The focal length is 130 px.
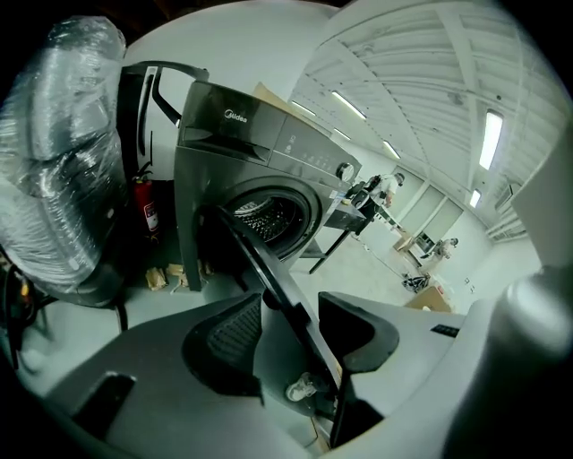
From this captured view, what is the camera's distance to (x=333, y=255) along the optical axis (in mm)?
1908

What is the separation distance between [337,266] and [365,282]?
52.1 cm

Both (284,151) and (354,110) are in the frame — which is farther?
(354,110)

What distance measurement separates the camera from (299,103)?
4212 millimetres

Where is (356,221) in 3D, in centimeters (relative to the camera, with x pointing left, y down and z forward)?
(-52.4, -5.3, 96.1)

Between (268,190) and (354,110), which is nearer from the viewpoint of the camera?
(268,190)

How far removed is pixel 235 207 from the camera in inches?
14.10

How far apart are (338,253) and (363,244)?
1.071 meters

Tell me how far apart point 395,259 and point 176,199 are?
402.3cm

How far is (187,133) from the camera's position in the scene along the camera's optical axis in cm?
19.0

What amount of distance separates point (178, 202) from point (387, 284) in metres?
2.720

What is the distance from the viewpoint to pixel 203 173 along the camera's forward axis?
0.255 m

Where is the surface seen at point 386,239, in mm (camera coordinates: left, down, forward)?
(-2060, 229, 2459)

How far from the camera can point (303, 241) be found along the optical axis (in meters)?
0.651

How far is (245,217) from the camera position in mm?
865

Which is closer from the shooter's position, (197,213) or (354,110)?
(197,213)

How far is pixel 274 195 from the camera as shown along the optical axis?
1.274 feet

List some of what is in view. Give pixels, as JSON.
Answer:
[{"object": "red fire extinguisher", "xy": [149, 212]}]
